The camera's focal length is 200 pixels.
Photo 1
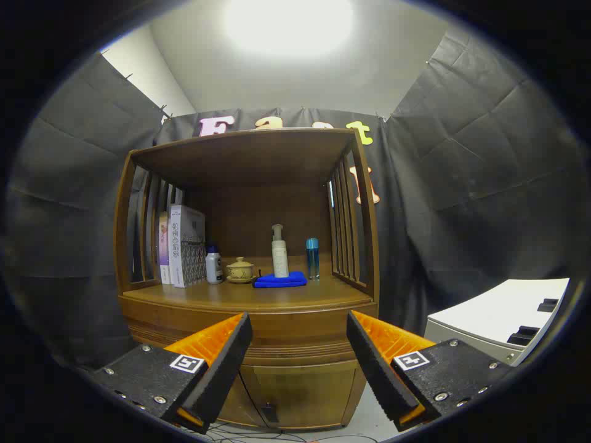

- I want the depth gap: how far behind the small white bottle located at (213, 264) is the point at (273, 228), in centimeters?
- 9.2 cm
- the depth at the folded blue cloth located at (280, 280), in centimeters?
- 49.9 cm
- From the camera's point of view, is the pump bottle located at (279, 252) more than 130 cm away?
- no
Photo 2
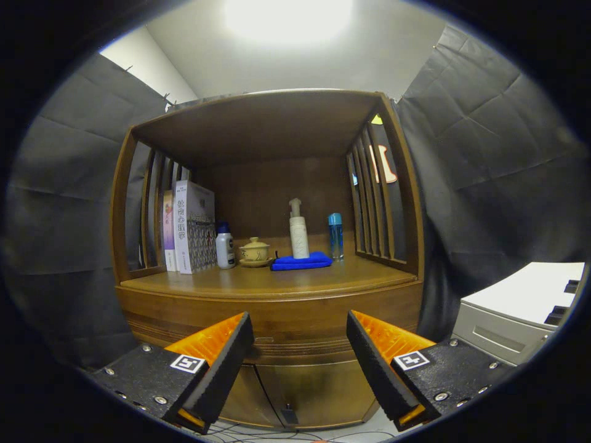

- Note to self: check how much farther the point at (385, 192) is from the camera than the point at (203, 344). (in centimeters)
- 27.2 cm
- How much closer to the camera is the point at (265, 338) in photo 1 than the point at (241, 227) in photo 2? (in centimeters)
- 33.0 cm
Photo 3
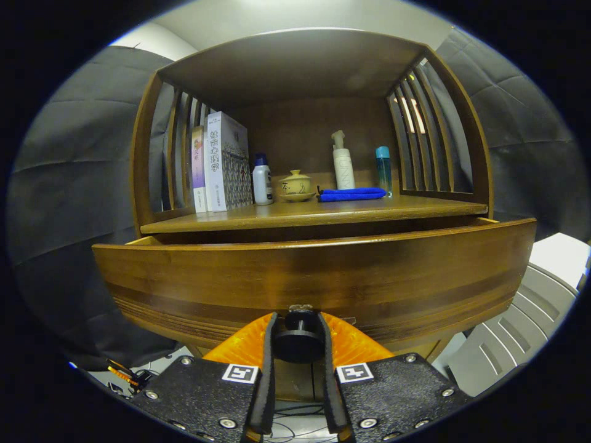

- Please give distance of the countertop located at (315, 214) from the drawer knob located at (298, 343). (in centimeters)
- 16.1 cm
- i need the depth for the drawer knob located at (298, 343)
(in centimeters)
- 9.9 cm
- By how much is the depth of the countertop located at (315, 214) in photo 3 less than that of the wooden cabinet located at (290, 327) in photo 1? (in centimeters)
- 7.3 cm
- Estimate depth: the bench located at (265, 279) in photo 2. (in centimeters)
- 35.9 cm
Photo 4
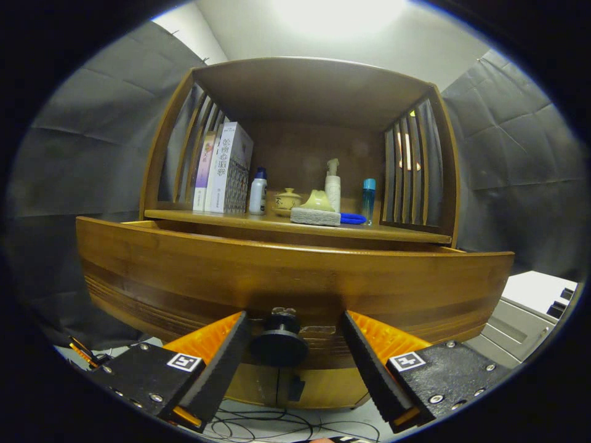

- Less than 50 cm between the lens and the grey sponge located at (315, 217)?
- yes
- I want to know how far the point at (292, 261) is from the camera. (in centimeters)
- 13.7 cm
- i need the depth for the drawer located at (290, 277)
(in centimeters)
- 13.8 cm
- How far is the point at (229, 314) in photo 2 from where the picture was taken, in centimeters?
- 25.3 cm
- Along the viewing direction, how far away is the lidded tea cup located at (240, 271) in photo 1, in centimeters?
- 53.7 cm
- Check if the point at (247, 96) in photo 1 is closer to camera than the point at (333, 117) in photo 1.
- no
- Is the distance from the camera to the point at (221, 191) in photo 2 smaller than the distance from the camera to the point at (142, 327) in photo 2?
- no
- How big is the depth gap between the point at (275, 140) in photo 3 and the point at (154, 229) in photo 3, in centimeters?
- 30.1 cm
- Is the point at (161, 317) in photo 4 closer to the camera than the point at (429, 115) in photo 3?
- yes
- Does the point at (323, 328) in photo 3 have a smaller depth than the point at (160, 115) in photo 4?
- yes
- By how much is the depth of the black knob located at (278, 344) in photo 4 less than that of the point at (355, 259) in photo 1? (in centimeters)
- 32.1 cm
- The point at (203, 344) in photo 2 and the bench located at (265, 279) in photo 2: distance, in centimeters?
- 27.3 cm
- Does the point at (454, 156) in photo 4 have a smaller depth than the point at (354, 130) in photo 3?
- yes
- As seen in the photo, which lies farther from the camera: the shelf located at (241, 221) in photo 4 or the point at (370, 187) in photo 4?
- the point at (370, 187) in photo 4
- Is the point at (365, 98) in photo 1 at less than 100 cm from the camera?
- no
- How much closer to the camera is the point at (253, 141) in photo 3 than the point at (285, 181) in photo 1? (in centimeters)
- 12.2 cm
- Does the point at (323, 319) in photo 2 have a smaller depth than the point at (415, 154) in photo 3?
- yes
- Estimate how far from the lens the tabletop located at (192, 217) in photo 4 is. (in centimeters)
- 28.2 cm
